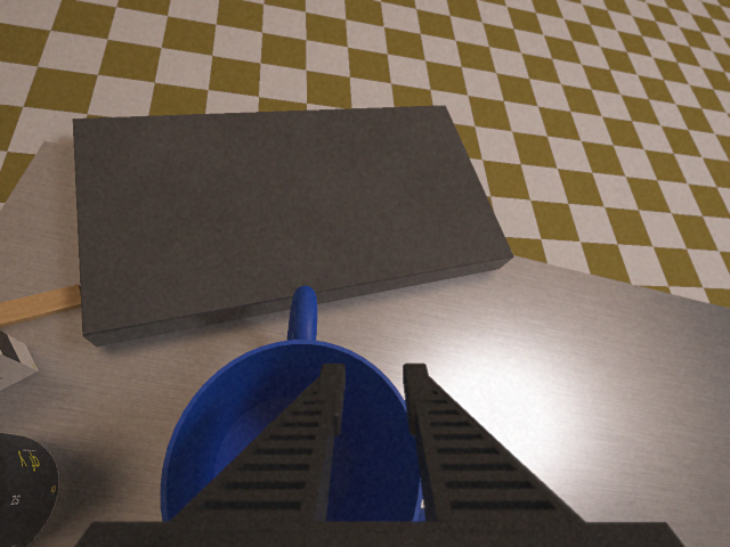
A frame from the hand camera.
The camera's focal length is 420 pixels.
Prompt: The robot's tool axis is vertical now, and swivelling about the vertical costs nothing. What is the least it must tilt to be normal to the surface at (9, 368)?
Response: 90 degrees

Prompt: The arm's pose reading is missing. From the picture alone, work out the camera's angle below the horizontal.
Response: 62 degrees

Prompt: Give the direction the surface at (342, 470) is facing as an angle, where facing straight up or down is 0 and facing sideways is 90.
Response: 0 degrees

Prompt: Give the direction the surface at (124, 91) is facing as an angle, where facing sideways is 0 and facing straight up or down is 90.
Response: 90 degrees

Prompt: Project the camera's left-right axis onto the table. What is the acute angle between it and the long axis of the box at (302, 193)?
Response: 17 degrees

